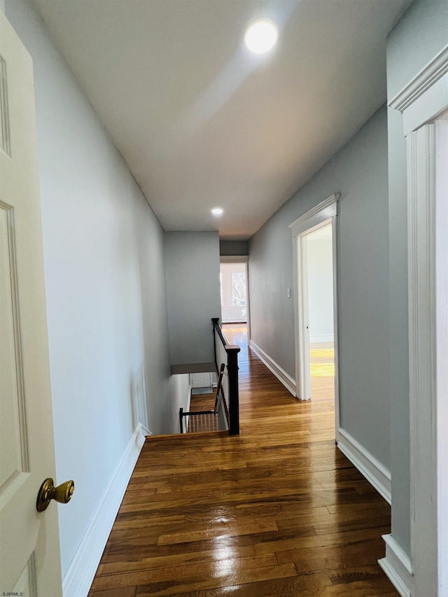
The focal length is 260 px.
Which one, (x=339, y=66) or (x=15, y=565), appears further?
(x=339, y=66)

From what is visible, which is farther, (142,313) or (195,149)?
(142,313)

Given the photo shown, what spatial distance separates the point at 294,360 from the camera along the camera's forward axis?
3432mm

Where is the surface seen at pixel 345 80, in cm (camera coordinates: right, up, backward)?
(65, 117, -139)

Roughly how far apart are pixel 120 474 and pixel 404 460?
5.45 ft

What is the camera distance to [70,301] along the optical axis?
1156 mm

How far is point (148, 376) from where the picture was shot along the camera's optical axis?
285cm

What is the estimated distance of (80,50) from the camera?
1.16 m

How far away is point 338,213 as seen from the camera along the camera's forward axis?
2170 millimetres

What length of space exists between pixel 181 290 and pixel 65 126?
405 centimetres

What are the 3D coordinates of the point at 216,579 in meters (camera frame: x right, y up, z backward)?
(-0.03, -1.32, -1.21)

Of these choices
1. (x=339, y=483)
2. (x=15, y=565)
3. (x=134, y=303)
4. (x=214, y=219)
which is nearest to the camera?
(x=15, y=565)

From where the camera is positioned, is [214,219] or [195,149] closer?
[195,149]

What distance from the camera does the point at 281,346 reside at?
394 cm

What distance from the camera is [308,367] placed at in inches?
128

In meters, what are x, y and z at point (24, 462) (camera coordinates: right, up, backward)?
(-0.45, -0.37, -0.58)

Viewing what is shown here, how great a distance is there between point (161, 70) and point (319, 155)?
148 centimetres

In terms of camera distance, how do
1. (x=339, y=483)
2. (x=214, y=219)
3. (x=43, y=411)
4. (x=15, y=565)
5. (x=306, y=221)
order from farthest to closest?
(x=214, y=219), (x=306, y=221), (x=339, y=483), (x=43, y=411), (x=15, y=565)

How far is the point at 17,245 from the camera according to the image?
584mm

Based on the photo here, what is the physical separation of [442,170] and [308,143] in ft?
4.32

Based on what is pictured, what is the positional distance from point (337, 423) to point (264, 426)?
699mm

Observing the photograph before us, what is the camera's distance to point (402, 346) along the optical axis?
1.15 meters

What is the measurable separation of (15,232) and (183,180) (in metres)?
2.34
